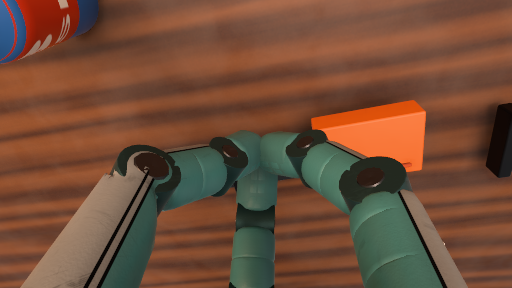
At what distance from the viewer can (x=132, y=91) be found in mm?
298

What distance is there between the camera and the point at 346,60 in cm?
27.4

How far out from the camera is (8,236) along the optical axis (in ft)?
1.38

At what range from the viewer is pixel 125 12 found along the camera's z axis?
26.0 cm

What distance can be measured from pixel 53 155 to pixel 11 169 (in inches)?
2.47

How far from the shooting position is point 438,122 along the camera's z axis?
0.30 m

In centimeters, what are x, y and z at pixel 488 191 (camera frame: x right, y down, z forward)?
(26.7, 5.5, 34.5)

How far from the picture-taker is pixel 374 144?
0.26 m

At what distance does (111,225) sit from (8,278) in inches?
22.76

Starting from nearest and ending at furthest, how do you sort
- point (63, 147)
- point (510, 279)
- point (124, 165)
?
point (124, 165) < point (63, 147) < point (510, 279)

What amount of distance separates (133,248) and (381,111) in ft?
0.78

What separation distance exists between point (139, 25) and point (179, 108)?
0.274ft

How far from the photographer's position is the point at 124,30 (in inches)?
10.54

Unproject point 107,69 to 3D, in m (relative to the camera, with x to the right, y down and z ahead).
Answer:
(-0.142, -0.071, 0.287)

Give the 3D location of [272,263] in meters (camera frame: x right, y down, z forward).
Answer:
(0.007, 0.049, 0.124)

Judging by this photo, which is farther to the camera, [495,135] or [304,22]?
[495,135]

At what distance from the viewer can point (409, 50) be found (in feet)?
0.88

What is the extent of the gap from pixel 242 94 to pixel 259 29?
6.3cm

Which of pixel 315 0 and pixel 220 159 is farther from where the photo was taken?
pixel 315 0

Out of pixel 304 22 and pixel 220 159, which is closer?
pixel 220 159

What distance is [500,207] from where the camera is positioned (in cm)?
35.7

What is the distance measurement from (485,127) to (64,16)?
1.261 feet

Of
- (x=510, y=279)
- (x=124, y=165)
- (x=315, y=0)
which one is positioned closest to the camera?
(x=124, y=165)
